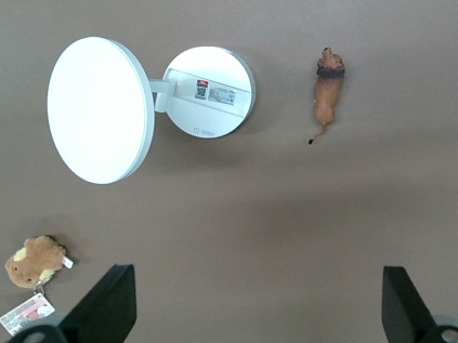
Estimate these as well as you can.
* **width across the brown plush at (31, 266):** 8 cm
